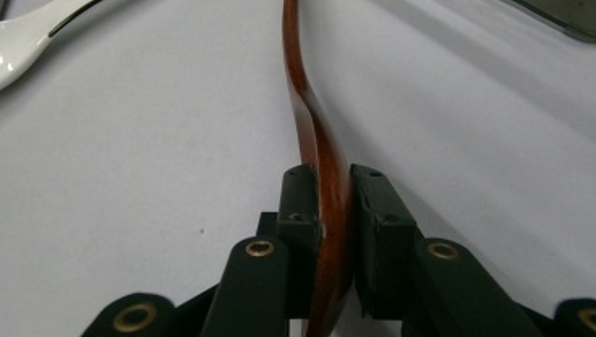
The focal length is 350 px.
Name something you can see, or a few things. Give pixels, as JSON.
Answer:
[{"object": "wooden spoon", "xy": [318, 135]}]

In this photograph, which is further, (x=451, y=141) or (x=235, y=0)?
(x=235, y=0)

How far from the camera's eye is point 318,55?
0.446 ft

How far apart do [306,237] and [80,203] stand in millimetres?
102

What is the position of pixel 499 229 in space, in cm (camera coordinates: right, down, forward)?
(5.8, 1.7, 10.1)

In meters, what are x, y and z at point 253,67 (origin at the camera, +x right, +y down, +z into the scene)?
(-0.018, -0.040, 0.139)

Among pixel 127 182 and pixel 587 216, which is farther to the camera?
pixel 127 182

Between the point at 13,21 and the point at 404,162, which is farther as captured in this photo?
the point at 13,21

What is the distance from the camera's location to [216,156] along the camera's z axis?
128mm

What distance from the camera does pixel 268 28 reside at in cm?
14.6

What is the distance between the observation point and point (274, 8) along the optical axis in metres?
0.149

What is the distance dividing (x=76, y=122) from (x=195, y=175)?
0.063 metres

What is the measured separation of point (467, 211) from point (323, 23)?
0.295 ft

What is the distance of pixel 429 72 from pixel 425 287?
0.281ft

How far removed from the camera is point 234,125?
131 millimetres

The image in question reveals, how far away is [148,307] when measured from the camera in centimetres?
5.8

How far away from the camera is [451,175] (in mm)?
109

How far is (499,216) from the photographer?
0.102 meters
